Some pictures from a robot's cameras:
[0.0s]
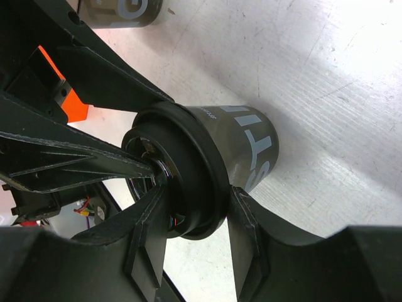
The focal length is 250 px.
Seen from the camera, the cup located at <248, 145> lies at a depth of 6 in.
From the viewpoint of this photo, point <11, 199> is 16 in away.
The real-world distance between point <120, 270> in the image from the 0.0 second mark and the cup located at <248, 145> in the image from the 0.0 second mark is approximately 5 in.
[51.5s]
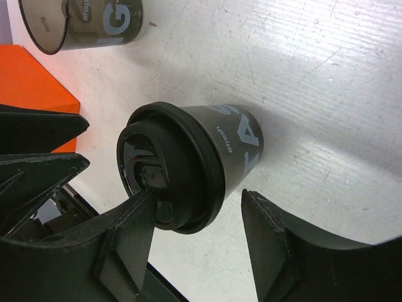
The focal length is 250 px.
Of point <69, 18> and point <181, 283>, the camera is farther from point <181, 283>.
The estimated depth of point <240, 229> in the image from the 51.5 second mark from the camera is 11 in.
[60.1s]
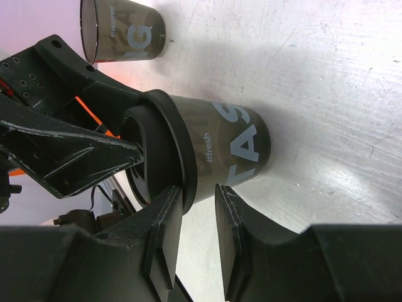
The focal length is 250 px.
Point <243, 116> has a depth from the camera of 8 in.
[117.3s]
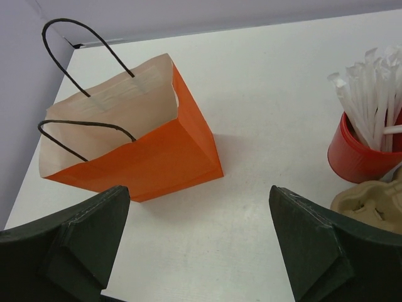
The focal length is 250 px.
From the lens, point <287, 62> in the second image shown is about 8 in away.
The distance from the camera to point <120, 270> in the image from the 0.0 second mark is 2 in.
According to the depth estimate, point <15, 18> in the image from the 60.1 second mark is 22 in from the camera.
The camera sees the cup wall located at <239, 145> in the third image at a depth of 7 in.
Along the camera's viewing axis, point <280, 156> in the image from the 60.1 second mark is 8 in out.
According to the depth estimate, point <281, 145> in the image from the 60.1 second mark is 8 in from the camera.
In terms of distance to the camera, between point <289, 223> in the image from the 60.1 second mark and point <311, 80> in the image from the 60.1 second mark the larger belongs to point <289, 223> in the image from the 60.1 second mark.
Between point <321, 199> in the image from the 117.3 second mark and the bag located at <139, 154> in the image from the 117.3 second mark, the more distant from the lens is point <321, 199> in the image from the 117.3 second mark.
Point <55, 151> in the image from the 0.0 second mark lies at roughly 5 in from the camera.
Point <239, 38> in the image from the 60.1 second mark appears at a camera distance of 9 in.
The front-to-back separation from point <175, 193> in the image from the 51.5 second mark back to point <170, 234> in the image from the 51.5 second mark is 9 in.
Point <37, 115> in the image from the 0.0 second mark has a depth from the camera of 5 in.
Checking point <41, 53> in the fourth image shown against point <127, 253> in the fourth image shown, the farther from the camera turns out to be point <41, 53> in the fourth image shown.
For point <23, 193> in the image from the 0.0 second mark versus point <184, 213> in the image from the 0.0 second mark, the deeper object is point <23, 193> in the image from the 0.0 second mark.
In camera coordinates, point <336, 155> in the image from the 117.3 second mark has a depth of 17 in.
